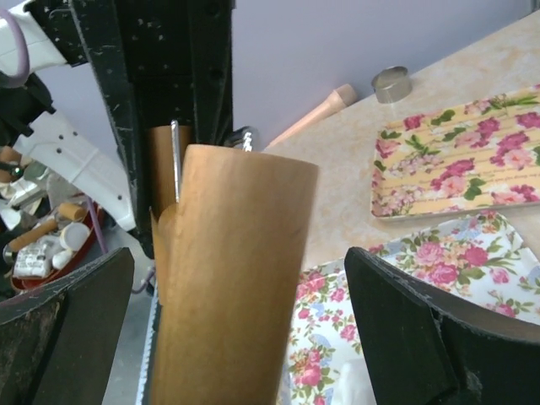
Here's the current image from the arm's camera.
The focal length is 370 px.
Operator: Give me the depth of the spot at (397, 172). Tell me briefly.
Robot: The distance between the lens and the spot at (397, 172) is 566mm.
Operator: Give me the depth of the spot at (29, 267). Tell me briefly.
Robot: The distance between the lens and the spot at (29, 267) is 836mm.
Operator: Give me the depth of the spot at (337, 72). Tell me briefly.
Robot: The distance between the lens and the spot at (337, 72) is 778mm.
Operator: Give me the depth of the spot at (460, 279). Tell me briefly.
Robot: The distance between the lens and the spot at (460, 279) is 412mm.
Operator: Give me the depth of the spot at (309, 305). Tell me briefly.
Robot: The distance between the lens and the spot at (309, 305) is 481mm.
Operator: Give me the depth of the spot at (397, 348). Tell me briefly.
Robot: The distance between the lens and the spot at (397, 348) is 101mm.
